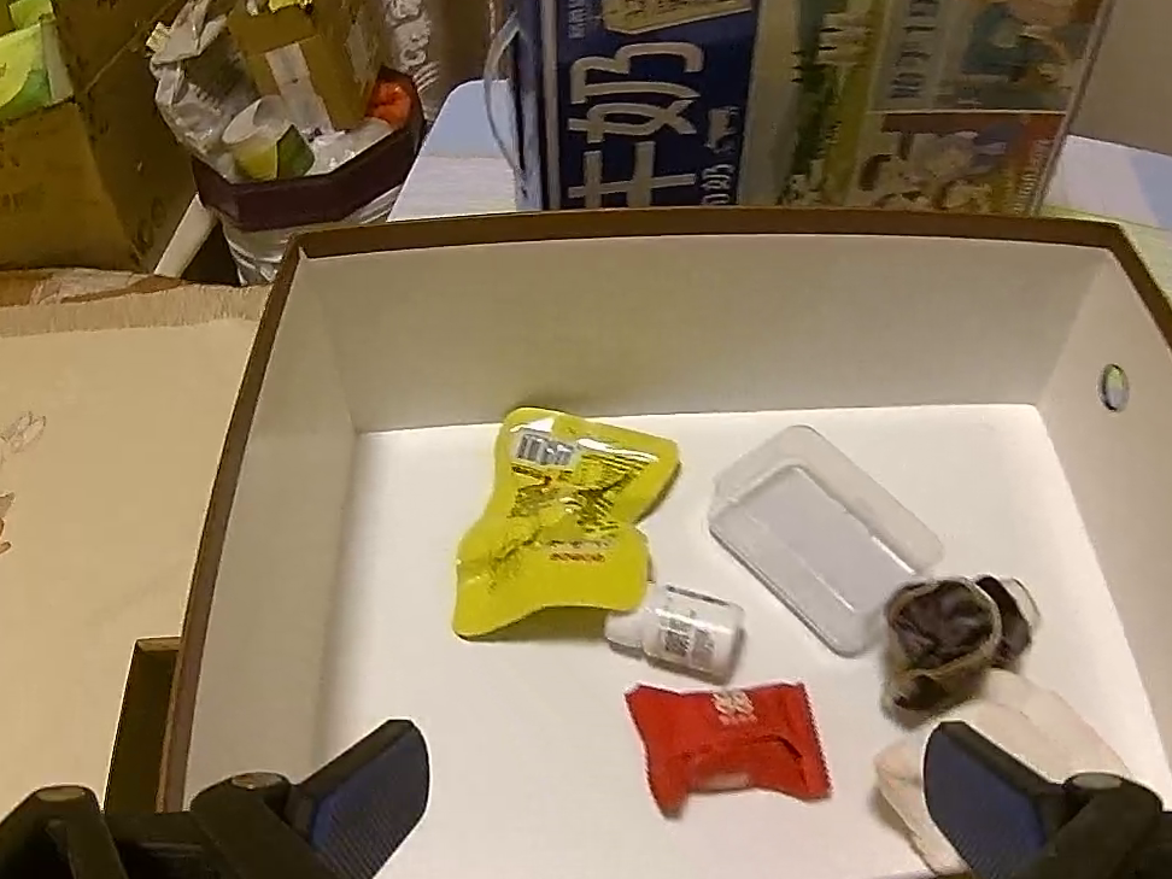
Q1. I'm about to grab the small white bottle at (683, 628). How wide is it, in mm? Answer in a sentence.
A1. The real width of the small white bottle at (683, 628) is roughly 29 millimetres.

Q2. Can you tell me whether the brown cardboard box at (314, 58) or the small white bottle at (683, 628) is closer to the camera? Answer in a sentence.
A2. Of the small white bottle at (683, 628) and the brown cardboard box at (314, 58), the one nearer the lens is the small white bottle.

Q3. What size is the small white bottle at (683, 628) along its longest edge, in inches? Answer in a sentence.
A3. The longest visible dimension of the small white bottle at (683, 628) is 1.7 inches.

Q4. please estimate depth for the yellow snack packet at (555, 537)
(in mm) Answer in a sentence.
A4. Along the camera's viewing axis, the yellow snack packet at (555, 537) is 355 millimetres out.

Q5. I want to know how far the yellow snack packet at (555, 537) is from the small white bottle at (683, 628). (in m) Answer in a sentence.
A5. The Euclidean distance from the yellow snack packet at (555, 537) to the small white bottle at (683, 628) measures 0.066 metres.

